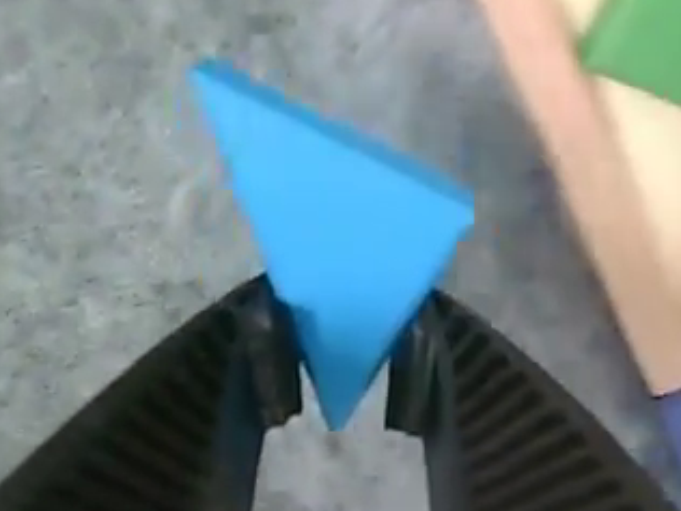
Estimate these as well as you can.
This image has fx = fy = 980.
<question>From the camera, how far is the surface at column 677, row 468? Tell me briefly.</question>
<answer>Looks like 19 centimetres.</answer>
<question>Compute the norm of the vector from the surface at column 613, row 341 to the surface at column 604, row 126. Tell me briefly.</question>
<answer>Around 4 centimetres.</answer>
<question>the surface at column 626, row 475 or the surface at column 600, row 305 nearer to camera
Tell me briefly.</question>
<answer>It looks like the surface at column 626, row 475 is nearer.</answer>
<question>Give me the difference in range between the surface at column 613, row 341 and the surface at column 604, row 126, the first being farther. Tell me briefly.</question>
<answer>Just about 2 centimetres.</answer>
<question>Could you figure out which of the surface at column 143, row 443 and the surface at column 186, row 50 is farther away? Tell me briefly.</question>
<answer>The surface at column 186, row 50 is the farther one.</answer>
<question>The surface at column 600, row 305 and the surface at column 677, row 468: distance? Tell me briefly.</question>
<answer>Around 4 centimetres, point to point.</answer>
